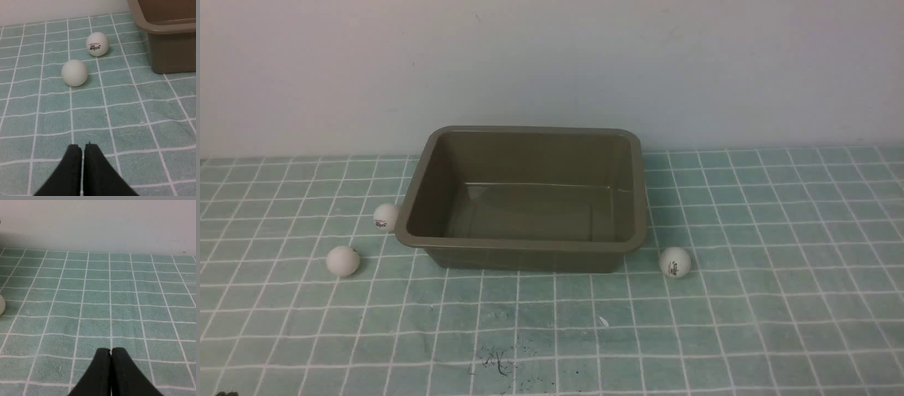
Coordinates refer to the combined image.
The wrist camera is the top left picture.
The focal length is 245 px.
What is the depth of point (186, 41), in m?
0.32
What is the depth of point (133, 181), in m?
0.25
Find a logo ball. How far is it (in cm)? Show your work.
Pixel: (97, 43)
Edges: (96, 32), (99, 56)
Apparent span = √((99 - 96)² + (56 - 32)²) = 24 px
Real span ≈ 4.0 cm
Depth = focal length × real span / apparent span = 245 × 4.0 / 24 = 40.8 cm
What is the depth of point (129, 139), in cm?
28.7
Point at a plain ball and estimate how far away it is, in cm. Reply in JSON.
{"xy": [74, 72], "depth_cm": 35.1}
